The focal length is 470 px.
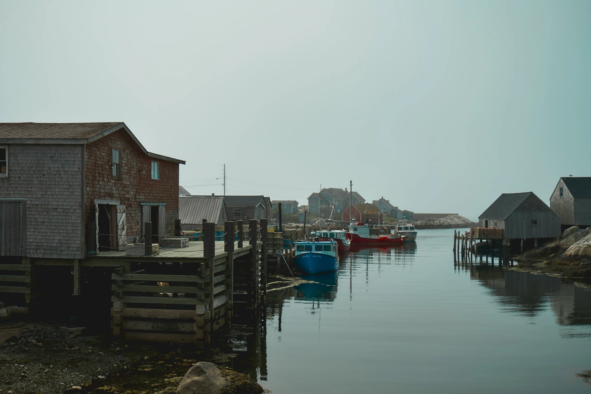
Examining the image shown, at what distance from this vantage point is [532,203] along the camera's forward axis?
56719mm

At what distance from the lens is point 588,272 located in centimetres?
3819

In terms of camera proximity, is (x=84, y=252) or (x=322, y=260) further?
(x=322, y=260)

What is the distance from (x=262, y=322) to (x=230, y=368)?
7.28 m

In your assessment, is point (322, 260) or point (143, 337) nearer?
point (143, 337)

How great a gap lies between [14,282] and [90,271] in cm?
312

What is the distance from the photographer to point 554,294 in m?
30.8

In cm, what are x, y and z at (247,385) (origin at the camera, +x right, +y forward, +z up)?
(-132, 1294, -521)

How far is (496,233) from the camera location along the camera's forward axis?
55.7m

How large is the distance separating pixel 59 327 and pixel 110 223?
4.76 metres

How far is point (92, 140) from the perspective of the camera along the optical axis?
17.8 metres

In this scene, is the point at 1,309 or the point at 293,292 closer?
the point at 1,309

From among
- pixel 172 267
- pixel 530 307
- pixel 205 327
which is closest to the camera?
pixel 205 327

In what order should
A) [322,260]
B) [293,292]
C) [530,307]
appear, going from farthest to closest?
[322,260]
[293,292]
[530,307]

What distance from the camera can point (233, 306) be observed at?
23703 millimetres

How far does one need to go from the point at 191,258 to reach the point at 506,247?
59.4 m

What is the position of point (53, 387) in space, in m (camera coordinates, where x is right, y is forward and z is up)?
(-6.27, 12.16, -4.94)

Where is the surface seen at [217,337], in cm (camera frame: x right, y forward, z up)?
(-297, 1786, -533)

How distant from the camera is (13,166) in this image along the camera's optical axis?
17.8m

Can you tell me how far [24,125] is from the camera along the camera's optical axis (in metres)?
20.5

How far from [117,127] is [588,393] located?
763 inches

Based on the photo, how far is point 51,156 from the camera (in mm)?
17594

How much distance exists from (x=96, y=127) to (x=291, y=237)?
25.1m
